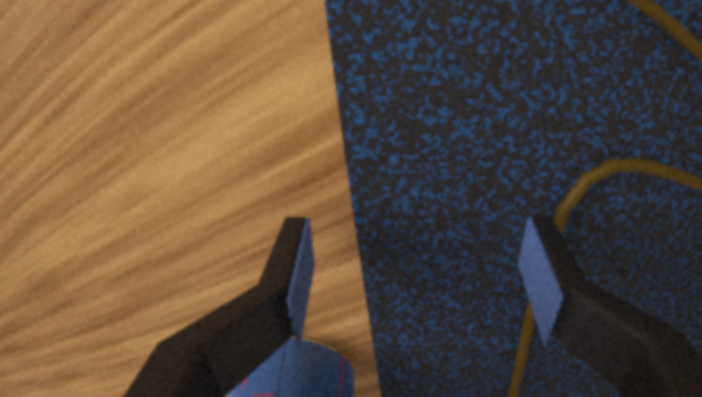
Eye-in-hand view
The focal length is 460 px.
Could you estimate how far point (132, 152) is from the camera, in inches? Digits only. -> 5.6
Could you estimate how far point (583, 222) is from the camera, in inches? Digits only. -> 5.8
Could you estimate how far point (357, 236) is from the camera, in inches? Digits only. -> 6.1
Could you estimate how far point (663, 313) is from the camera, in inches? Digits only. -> 6.9
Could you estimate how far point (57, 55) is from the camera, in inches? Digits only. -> 4.9
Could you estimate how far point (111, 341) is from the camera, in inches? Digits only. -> 8.0
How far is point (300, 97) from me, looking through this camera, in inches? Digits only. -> 5.1
